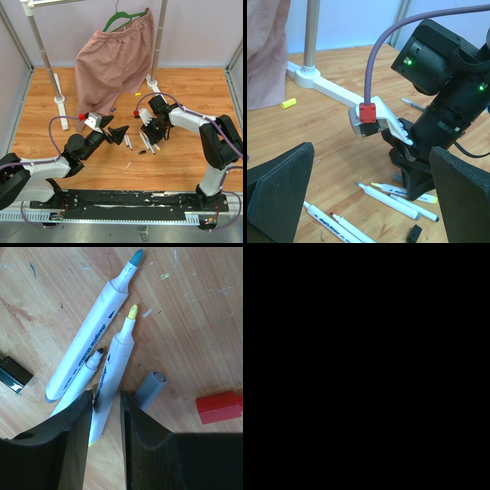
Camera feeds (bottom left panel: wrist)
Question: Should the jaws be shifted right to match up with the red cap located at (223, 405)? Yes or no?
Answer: Yes

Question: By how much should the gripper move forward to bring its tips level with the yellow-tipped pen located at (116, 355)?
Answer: Roughly 0.6 cm

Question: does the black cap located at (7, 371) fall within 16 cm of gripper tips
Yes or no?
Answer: Yes

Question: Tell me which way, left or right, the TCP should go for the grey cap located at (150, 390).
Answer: Right

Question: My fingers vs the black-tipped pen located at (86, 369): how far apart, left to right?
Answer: Left: 1.1 cm

